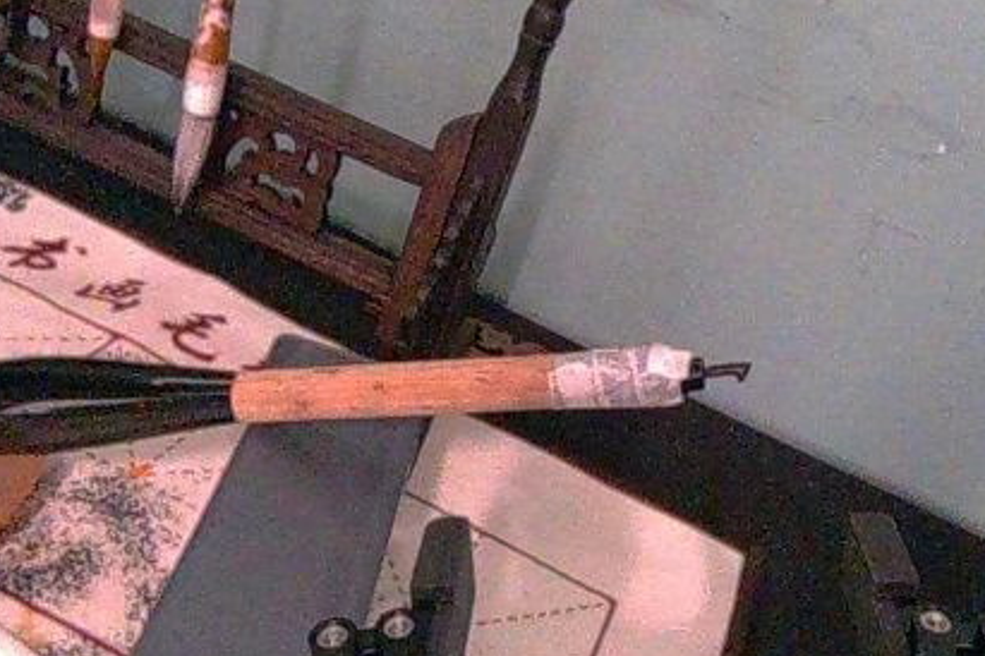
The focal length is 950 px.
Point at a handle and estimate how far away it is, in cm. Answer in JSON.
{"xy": [636, 377], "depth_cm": 21.9}
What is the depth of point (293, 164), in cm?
32.8
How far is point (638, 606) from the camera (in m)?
0.318
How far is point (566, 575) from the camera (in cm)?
31.8
